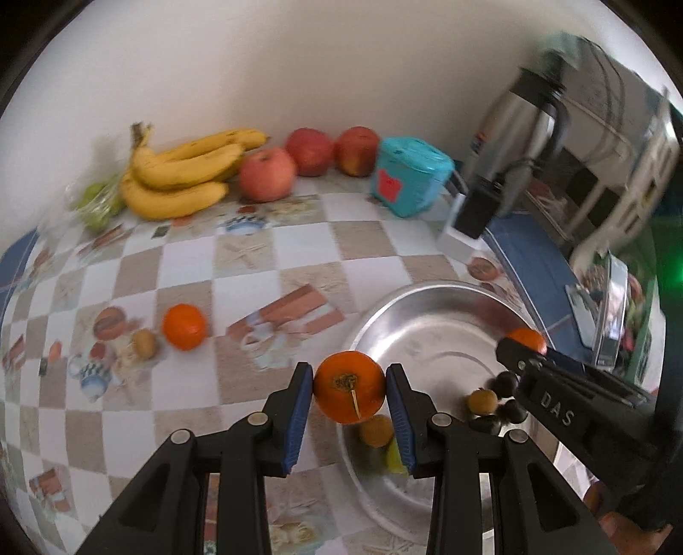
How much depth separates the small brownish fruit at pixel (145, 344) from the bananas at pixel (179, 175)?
Around 6.9 cm, I think.

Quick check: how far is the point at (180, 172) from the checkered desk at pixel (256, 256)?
Close to 15.4 cm.

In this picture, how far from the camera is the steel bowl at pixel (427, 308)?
Roughly 23.7 cm.

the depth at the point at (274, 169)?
27.1 cm.

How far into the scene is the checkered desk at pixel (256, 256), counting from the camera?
Its depth is about 25.9 cm.

